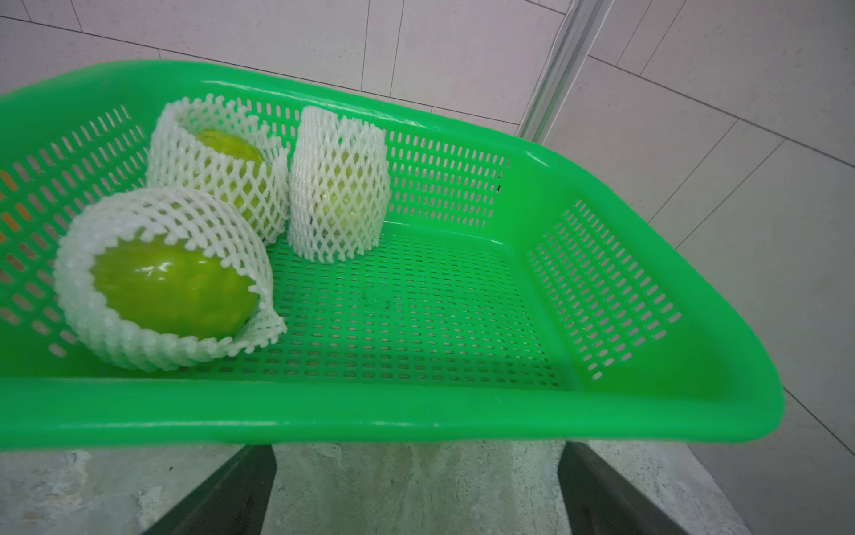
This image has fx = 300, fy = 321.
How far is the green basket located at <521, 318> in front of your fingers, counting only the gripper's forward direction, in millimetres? It's 152 millimetres.
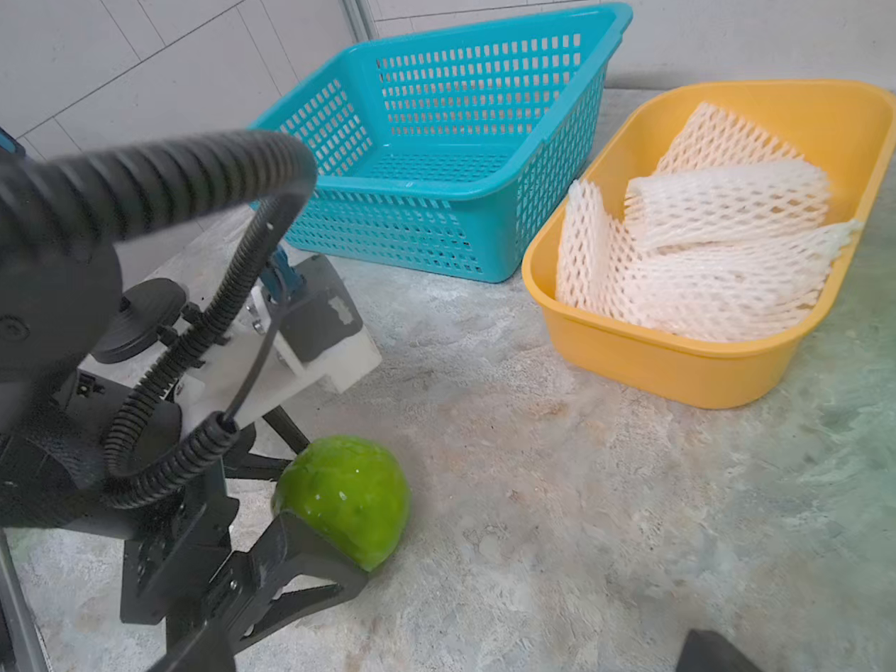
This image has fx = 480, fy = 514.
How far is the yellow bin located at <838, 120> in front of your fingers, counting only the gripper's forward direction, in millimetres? It's 304 millimetres.
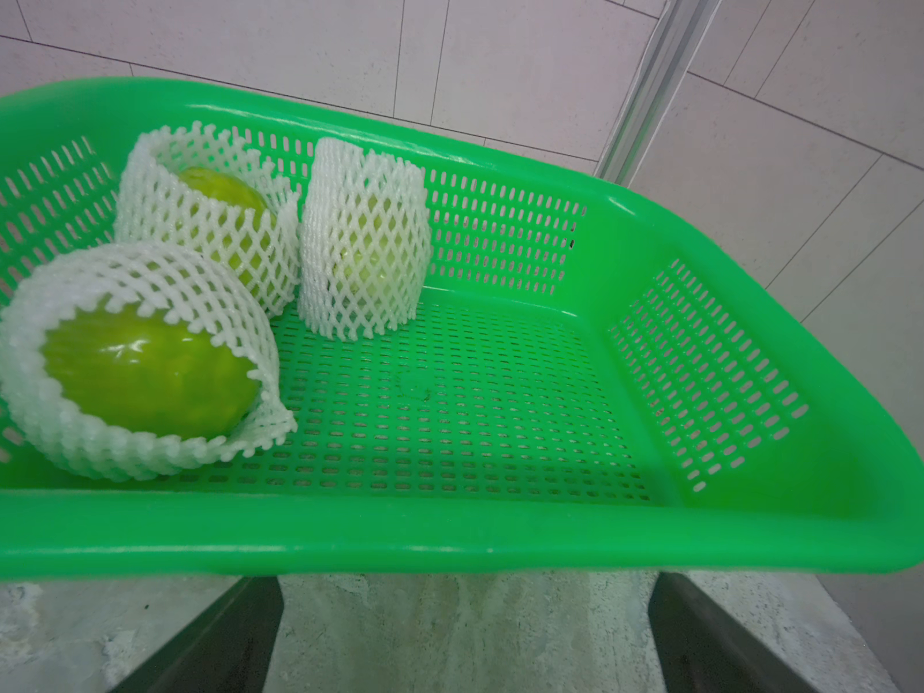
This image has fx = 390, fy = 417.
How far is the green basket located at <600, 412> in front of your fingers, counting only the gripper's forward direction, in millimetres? It's 153 millimetres.
